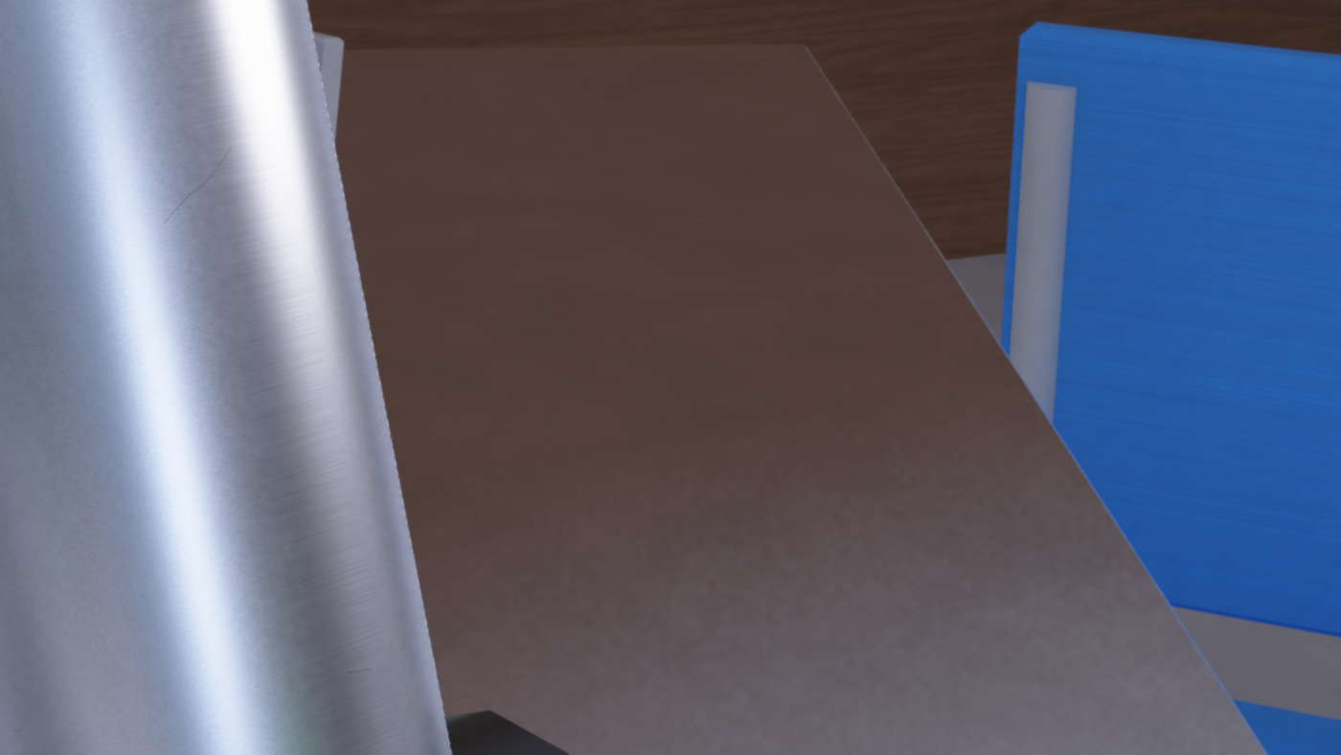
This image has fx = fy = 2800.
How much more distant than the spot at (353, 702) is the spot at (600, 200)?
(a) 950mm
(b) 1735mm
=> (a)
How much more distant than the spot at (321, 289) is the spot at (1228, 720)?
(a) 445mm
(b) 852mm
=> (a)
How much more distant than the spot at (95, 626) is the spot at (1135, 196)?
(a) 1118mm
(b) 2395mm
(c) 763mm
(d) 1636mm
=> (a)
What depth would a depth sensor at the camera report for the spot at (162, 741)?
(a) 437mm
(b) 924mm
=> (a)
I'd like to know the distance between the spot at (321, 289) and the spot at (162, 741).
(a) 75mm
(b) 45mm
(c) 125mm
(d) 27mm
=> (a)
